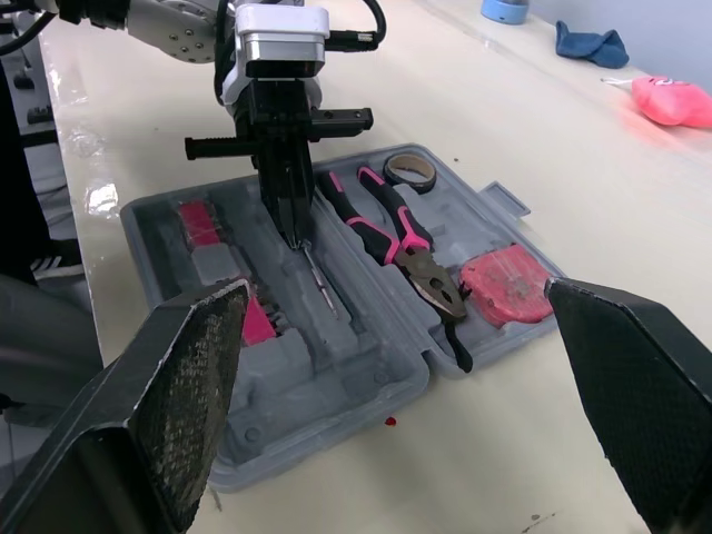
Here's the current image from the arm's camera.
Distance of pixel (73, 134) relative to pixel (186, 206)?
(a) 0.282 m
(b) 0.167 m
b
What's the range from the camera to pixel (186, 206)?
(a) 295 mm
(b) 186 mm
a
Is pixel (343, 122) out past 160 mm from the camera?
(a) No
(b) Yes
b
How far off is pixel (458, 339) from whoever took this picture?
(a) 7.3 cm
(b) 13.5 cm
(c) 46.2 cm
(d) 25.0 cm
d
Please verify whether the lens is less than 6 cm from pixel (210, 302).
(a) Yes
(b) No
b
